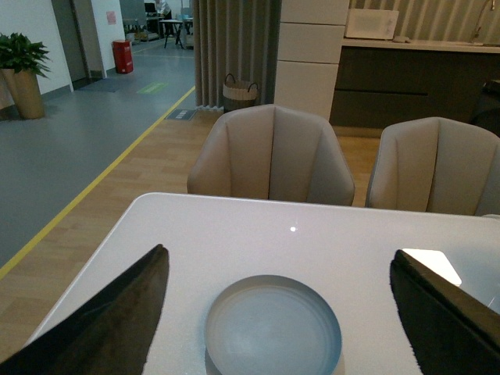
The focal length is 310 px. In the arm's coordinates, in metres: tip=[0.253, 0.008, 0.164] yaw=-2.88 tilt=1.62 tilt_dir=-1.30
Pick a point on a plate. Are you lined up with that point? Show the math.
Plate: at (273, 327)
Where the gripper would land, going straight down: below the image
Gap right in the image ≈ 0.038 m
Gap up in the image ≈ 0.249 m
Image right, in the arm's axes = (cos(yaw), sin(yaw)) = (cos(-2.88), sin(-2.88)) = (-0.966, -0.259)
Image up, in the arm's axes = (-sin(yaw), cos(yaw)) = (0.259, -0.966)
Move = gap right * image right + gap up * image up = 0.038 * (-0.966, -0.259) + 0.249 * (0.259, -0.966) = (0.028, -0.250) m
New position = tip + move = (0.253, 0.008) + (0.028, -0.250) = (0.281, -0.242) m
Distance to move = sqrt(0.028^2 + (-0.250)^2) = 0.252 m
Lined up (within 0.02 m)? 0.252 >= 0.02, so no
